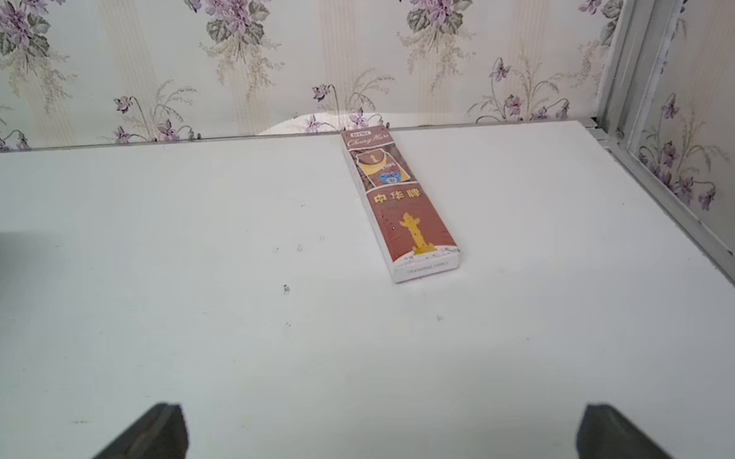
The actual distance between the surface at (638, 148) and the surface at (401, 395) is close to 41.1cm.
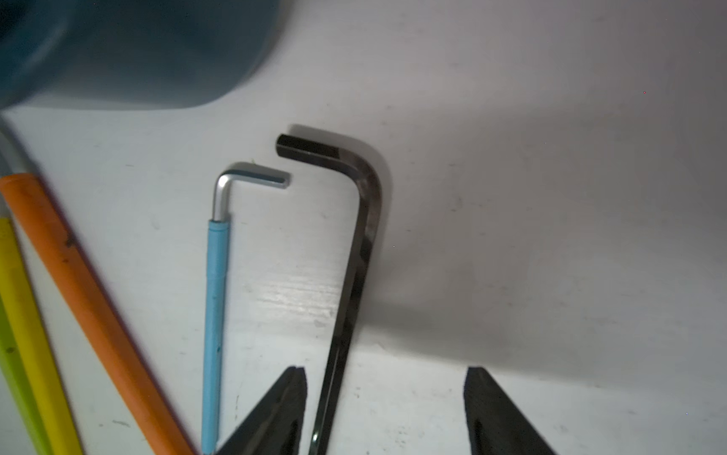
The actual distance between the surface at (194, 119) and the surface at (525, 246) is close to 13.6cm.
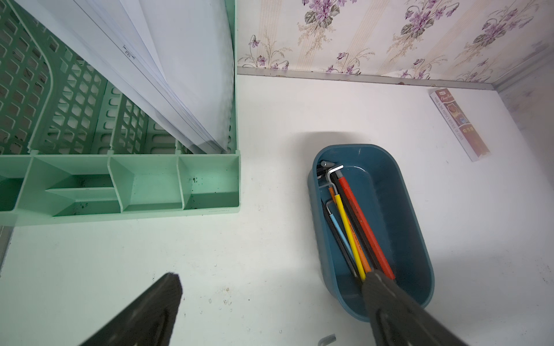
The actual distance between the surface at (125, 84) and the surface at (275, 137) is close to 26.0cm.
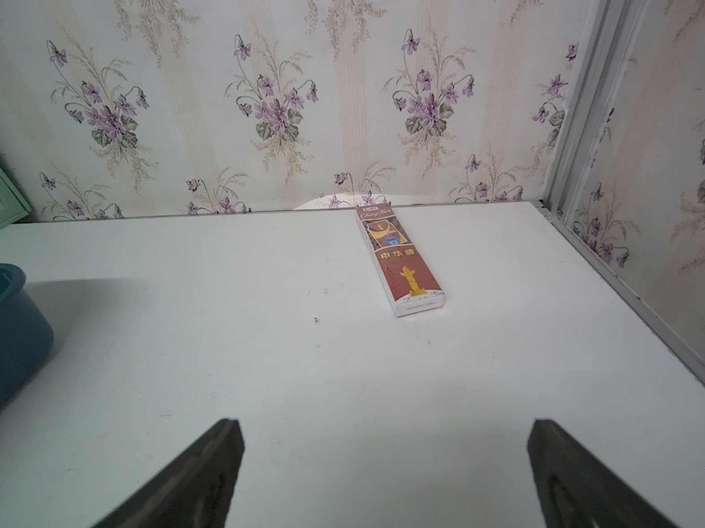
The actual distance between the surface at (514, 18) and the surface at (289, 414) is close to 51.2cm.
